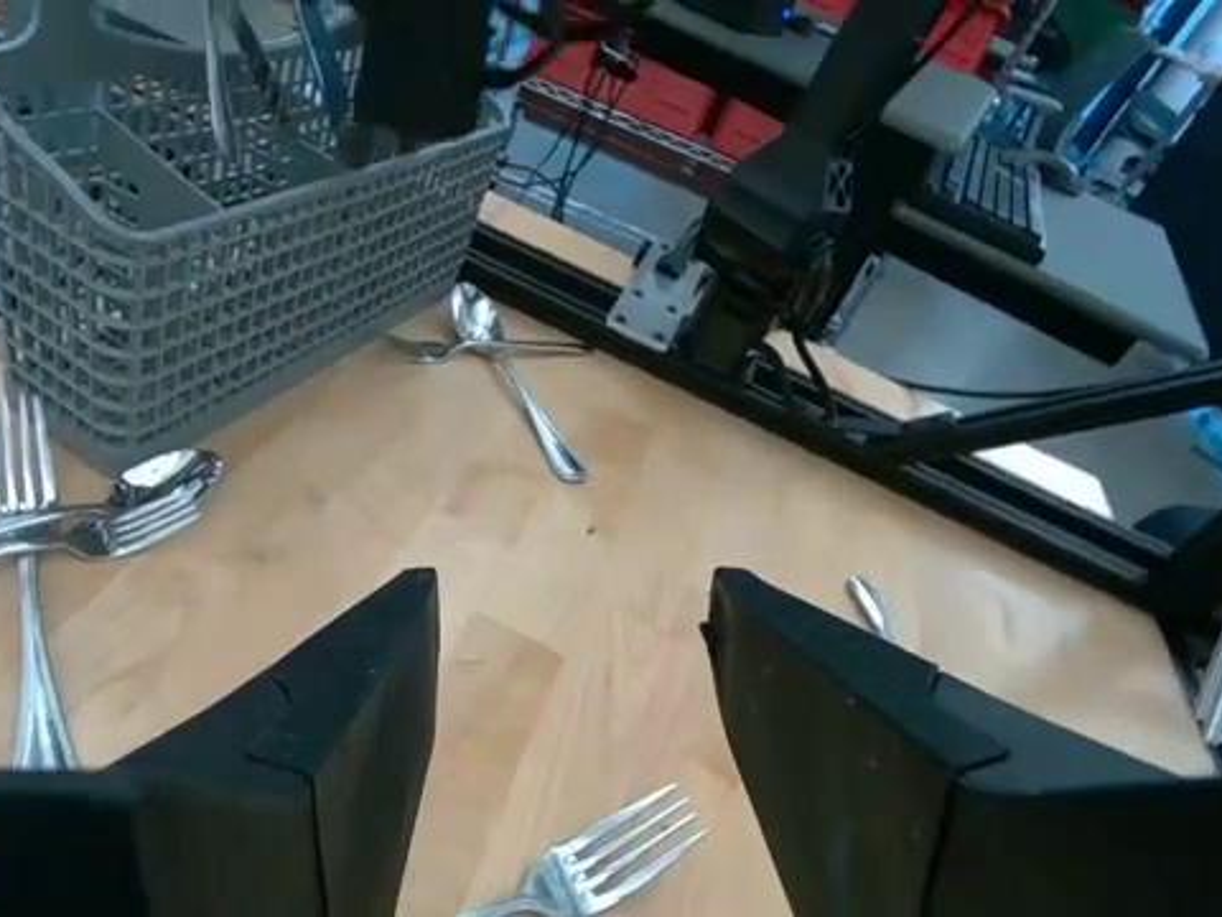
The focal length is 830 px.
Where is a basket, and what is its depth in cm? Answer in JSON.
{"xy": [199, 268], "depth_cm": 34.6}
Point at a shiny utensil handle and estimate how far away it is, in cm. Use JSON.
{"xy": [566, 467], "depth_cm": 50.2}
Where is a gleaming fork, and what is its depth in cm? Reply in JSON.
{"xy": [584, 877], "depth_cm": 31.0}
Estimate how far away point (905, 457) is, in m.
0.597
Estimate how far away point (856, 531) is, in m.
0.551
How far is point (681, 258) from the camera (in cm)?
70.0
